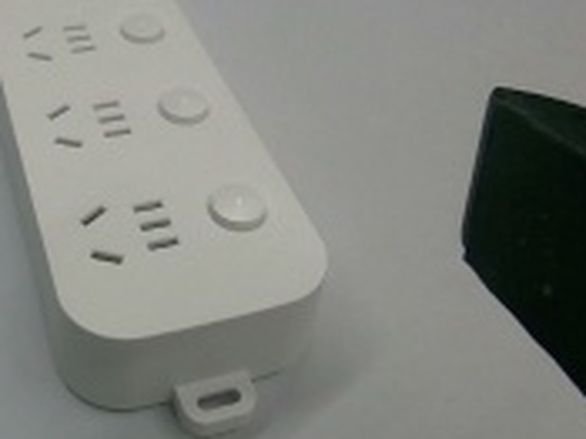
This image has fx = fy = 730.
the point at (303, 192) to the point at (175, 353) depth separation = 76 millimetres.
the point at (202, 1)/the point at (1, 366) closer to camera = The point at (1, 366).
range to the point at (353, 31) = 320 millimetres.
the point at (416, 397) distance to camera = 202 millimetres.
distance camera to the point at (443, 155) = 272 millimetres.
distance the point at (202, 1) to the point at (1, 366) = 197 millimetres.
